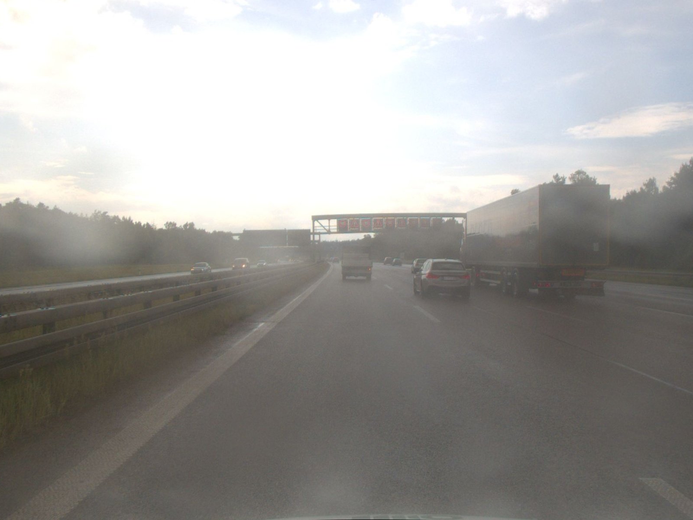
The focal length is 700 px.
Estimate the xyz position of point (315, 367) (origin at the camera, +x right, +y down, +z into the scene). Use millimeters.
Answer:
(-427, 1439, 9894)

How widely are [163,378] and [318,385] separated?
1959 millimetres

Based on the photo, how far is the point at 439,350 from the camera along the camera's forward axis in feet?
38.8

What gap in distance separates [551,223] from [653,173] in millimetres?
3703

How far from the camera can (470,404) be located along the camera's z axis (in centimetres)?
742

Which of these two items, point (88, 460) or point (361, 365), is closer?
point (88, 460)

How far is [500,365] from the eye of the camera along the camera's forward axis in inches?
399

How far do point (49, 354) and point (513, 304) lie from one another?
18.5m

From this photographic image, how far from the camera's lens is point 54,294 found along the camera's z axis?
13.7 metres

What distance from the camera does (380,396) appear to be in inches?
312

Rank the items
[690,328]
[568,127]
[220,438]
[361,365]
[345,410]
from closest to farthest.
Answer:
1. [220,438]
2. [345,410]
3. [361,365]
4. [690,328]
5. [568,127]

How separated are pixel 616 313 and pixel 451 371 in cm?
1580

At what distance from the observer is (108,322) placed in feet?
29.9

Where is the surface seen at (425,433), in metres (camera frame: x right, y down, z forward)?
(0.71, 1.49, 6.29)

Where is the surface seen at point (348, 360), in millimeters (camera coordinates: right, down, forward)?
(37, 1445, 10564)

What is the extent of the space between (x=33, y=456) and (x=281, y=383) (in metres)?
3.44

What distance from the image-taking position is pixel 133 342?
9.40 meters

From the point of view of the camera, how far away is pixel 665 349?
12.0 meters

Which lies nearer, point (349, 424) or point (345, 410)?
point (349, 424)

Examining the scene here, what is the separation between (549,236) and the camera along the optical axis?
23.3 metres

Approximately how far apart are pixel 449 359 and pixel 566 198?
14.4 m

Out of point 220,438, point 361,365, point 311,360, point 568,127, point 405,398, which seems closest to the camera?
point 220,438

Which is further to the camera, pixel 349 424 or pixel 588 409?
pixel 588 409
